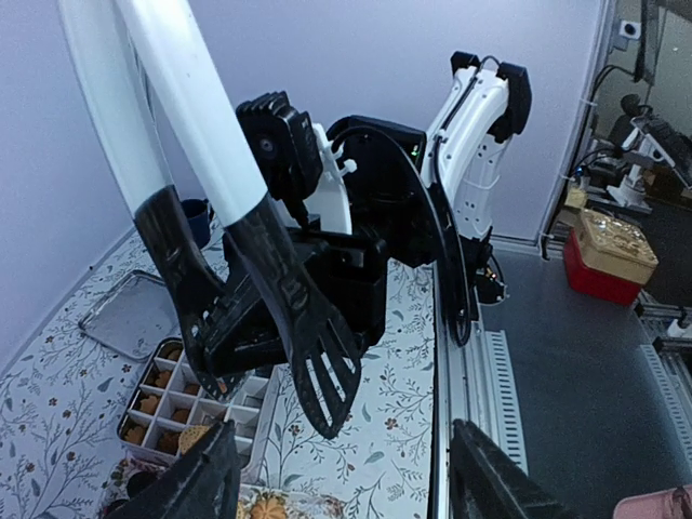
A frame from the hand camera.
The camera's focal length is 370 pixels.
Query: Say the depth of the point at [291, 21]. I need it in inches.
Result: about 25.4 inches
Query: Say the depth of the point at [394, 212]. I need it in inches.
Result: about 10.8 inches
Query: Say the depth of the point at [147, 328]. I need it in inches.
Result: about 22.3 inches
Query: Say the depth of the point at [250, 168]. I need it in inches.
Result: about 3.6 inches
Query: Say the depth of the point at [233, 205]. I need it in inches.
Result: about 3.5 inches
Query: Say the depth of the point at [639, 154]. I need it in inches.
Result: about 25.4 inches
